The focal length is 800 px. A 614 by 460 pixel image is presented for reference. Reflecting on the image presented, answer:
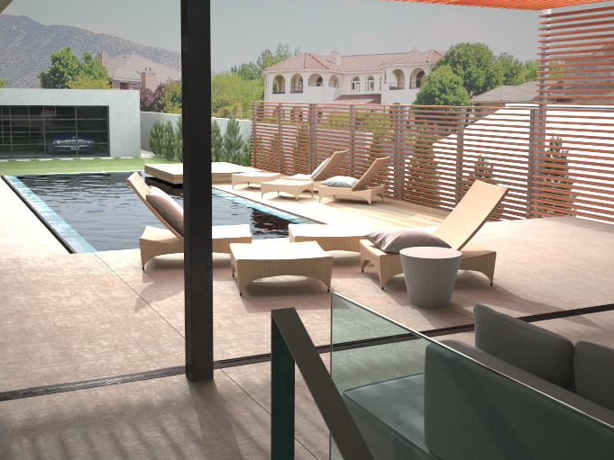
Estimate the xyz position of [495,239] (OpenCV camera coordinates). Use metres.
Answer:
(2.11, 0.11, 8.88)

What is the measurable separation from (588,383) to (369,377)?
601 millimetres

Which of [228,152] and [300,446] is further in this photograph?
[228,152]

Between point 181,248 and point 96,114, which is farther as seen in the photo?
point 96,114

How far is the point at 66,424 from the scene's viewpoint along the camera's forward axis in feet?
12.6

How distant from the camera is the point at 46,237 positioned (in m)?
10.6

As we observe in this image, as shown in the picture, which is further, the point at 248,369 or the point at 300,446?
the point at 248,369

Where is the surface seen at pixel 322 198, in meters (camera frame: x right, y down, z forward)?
(0.29, -0.59, 14.75)

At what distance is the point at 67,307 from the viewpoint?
5.98 m

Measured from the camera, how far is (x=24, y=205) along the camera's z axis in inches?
533

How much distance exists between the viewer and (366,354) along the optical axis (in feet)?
7.16

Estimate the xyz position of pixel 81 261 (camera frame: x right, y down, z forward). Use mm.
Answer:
(-2134, 297, 7607)

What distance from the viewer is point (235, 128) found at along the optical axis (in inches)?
972

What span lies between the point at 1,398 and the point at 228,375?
3.87 feet

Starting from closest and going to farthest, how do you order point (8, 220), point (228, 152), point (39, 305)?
point (39, 305) → point (8, 220) → point (228, 152)

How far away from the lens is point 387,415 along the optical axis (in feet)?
6.89

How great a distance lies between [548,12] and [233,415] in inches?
343

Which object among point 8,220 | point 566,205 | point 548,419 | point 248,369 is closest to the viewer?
point 548,419

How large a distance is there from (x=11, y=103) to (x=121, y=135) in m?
4.43

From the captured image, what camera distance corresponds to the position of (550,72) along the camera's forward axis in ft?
35.3

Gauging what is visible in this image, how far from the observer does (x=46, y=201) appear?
557 inches

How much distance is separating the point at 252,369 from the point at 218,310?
1.39 metres

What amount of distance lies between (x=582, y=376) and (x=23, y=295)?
16.6 feet
